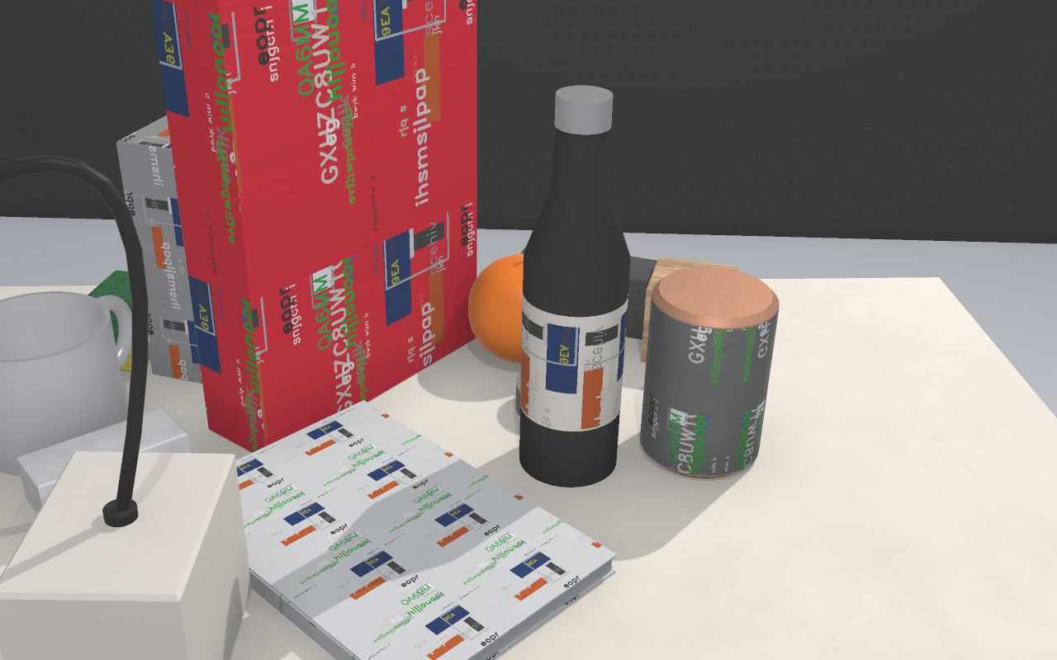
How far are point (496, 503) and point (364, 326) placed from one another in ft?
0.52

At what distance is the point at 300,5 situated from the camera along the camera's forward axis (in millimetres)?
620

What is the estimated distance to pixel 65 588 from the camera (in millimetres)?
479

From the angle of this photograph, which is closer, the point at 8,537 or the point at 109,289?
the point at 8,537

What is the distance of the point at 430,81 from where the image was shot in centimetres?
72.1

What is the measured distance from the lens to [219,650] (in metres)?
0.54

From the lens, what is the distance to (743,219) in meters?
3.26

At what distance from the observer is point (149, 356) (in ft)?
2.59

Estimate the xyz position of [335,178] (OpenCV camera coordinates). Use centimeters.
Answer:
(-11.2, -8.8, 68.1)

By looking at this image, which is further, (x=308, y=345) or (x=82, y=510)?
(x=308, y=345)

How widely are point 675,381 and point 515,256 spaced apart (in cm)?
18.0

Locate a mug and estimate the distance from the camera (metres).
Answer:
(63,379), 0.670 metres

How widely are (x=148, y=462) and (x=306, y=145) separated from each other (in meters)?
0.20

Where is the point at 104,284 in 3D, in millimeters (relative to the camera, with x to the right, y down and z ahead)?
(-311, -34, 856)

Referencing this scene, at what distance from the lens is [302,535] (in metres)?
0.63

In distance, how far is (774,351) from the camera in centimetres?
84.3

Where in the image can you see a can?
(707, 370)

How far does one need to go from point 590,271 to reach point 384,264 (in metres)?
0.17

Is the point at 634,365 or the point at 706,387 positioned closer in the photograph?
the point at 706,387
